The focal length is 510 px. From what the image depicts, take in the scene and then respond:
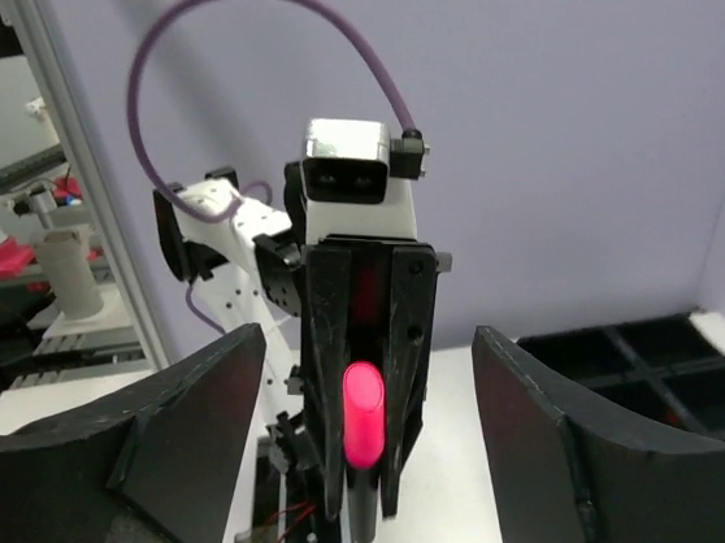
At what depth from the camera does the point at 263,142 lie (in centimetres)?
74.1

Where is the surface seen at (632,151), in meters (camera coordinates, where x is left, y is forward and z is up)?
(-0.441, 0.809, 0.196)

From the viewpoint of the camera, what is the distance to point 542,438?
7.9 centimetres

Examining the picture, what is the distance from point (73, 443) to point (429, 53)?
73.0cm

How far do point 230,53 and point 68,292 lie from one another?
685 millimetres

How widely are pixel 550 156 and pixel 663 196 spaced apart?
0.237m

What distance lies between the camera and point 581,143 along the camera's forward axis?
2.603 ft

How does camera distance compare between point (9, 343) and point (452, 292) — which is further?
point (9, 343)

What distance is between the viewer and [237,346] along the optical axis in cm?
12.5

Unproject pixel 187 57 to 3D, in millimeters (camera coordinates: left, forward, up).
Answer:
(230, 678, 281)

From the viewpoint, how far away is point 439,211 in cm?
82.4

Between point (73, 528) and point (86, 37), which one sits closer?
point (73, 528)

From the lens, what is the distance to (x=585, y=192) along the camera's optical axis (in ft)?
2.745

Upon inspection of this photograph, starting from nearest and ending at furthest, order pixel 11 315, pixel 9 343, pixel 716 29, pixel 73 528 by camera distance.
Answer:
pixel 73 528 < pixel 716 29 < pixel 11 315 < pixel 9 343

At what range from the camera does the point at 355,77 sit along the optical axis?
0.710 metres

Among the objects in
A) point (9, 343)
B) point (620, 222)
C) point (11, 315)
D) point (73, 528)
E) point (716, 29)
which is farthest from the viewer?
point (9, 343)

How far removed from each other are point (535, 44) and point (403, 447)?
659mm

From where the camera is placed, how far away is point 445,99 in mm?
738

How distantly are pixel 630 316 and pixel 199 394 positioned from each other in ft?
3.425

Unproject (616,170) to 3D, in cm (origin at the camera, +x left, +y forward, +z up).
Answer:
(-42.2, 82.4, 16.7)

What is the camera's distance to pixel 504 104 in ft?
2.463

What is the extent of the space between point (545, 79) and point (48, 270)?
1.007 m

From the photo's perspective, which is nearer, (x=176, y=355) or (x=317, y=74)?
(x=317, y=74)
